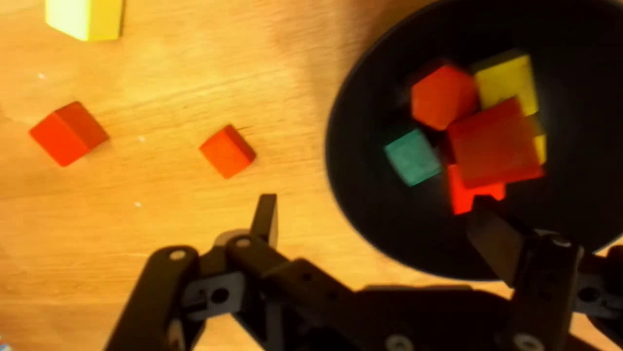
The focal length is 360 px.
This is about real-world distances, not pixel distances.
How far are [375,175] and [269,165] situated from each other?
0.088 m

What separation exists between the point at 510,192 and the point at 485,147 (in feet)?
0.244

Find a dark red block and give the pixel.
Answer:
(493, 144)

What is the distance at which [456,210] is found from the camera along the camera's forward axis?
0.749ft

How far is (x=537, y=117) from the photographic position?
0.224 m

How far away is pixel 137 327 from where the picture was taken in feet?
0.260

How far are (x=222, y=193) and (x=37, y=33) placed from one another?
0.596 feet

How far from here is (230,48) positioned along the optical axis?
24.7 centimetres

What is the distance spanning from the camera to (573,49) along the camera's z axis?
0.188 metres

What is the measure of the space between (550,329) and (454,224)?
19.1 cm

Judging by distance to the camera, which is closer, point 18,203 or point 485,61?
point 485,61

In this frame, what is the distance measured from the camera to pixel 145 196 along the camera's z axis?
333 mm

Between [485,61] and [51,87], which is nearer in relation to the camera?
[485,61]

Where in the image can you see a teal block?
(412, 157)

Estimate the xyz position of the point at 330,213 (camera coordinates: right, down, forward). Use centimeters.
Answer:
(1.5, 3.0, 30.4)

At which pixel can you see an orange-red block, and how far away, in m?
(443, 97), 0.211 m

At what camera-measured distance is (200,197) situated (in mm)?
321

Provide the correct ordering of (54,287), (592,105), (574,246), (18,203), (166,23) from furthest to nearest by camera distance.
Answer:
1. (54,287)
2. (18,203)
3. (166,23)
4. (592,105)
5. (574,246)

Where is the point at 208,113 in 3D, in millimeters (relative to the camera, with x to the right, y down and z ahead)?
(-81, -50, 276)

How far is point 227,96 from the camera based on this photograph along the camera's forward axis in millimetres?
266
